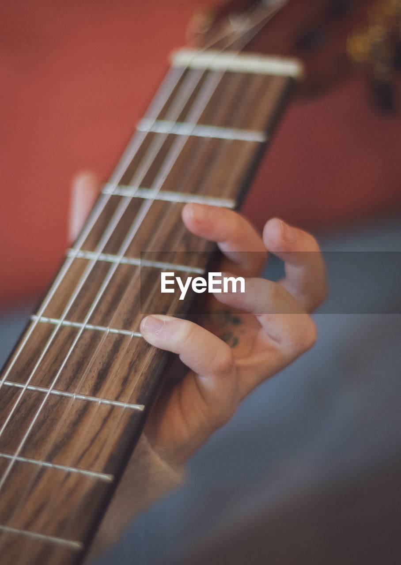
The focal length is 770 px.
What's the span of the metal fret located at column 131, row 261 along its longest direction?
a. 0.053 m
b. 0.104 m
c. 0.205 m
a.
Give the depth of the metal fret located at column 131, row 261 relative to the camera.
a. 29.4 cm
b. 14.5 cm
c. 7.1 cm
a.
